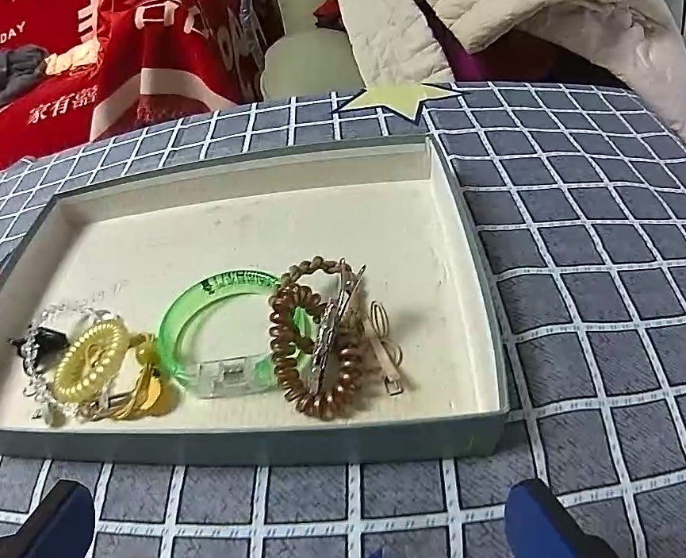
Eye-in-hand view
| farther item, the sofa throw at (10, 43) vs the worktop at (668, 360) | The sofa throw. |
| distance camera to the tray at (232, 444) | 18 centimetres. |
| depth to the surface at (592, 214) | 30 centimetres. |
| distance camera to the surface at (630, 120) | 40 centimetres. |
